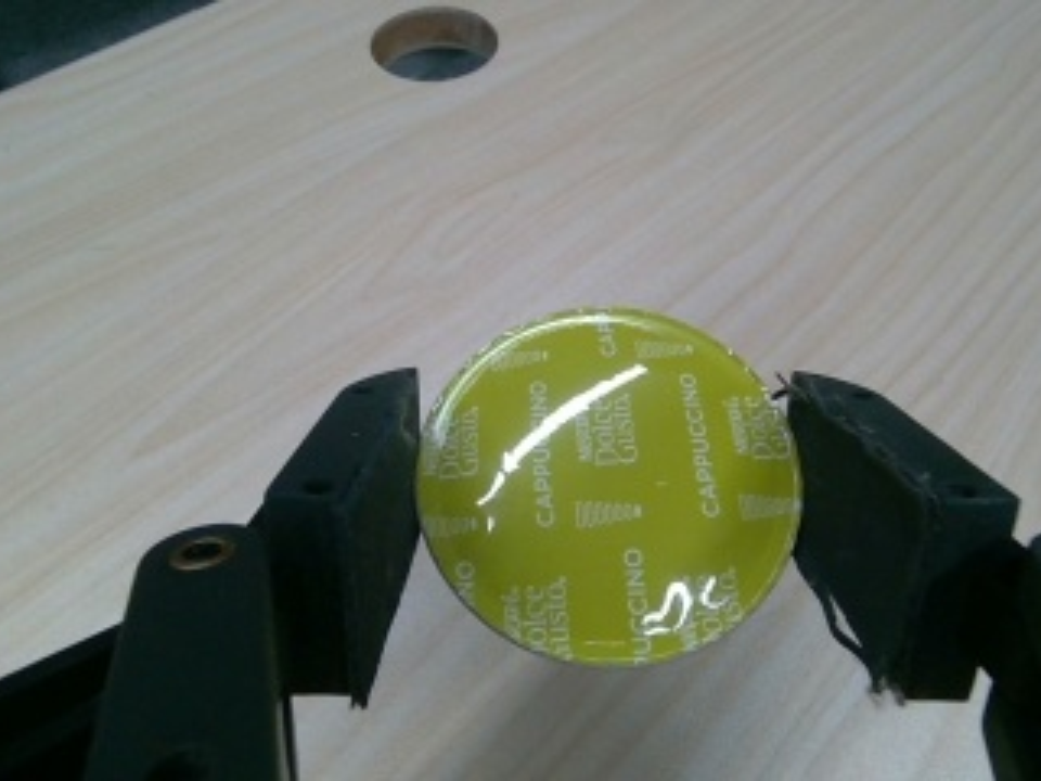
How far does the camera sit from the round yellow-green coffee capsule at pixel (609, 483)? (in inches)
3.2 inches
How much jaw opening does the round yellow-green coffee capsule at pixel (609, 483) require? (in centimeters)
4.4 centimeters
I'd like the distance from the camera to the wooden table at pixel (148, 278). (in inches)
8.3 inches
